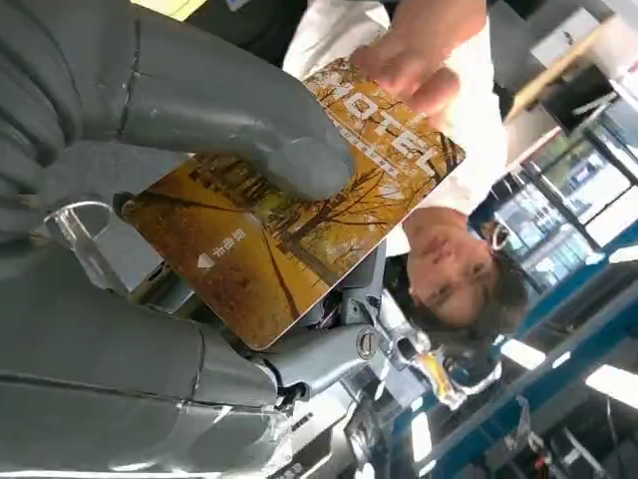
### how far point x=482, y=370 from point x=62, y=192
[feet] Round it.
6 feet

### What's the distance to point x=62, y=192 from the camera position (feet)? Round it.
6 feet

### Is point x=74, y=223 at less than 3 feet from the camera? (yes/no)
no

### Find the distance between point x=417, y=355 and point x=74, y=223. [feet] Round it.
5 feet

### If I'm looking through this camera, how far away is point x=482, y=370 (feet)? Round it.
6 feet

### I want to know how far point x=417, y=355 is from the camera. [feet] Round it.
6 feet

